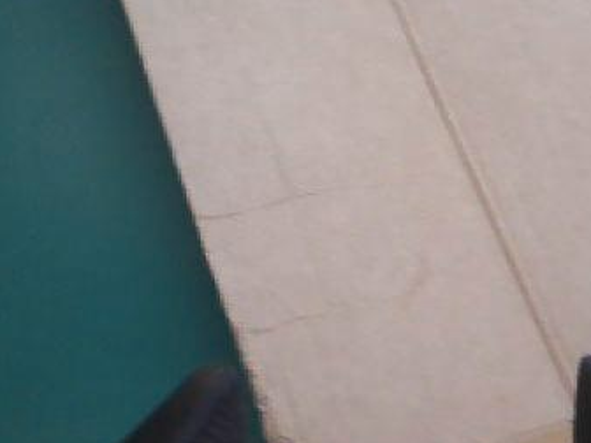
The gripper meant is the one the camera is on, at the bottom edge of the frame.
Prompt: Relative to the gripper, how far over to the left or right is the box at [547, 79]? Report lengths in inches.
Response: Roughly 2.2 in right for the box at [547, 79].

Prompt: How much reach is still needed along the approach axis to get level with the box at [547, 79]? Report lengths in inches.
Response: About 8.6 in along the axis.

